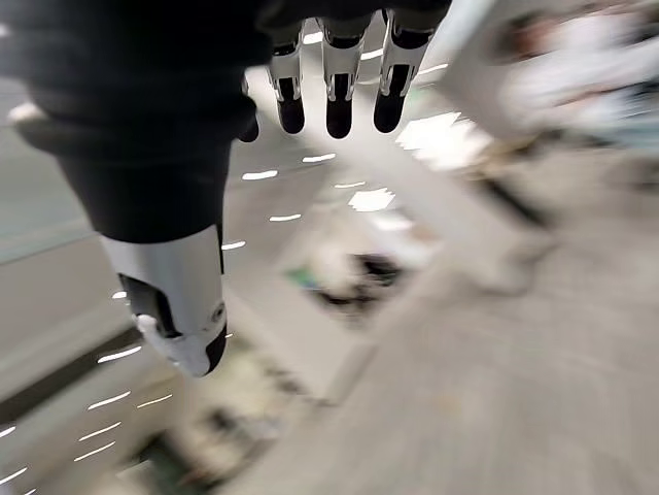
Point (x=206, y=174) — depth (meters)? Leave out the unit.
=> 0.066
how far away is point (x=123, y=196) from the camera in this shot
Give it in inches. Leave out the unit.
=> 2.5
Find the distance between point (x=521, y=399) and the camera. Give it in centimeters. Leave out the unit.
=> 123.9
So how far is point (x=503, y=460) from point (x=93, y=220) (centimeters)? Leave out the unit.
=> 139.9
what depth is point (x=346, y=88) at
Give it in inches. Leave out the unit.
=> 6.2
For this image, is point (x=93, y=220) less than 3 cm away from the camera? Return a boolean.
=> False
